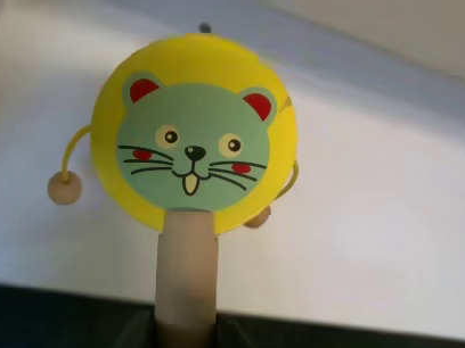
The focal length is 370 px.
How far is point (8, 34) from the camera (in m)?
0.190
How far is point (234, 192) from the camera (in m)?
0.083
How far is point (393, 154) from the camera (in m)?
0.255
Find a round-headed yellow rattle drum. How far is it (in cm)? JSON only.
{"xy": [192, 131], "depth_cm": 8.2}
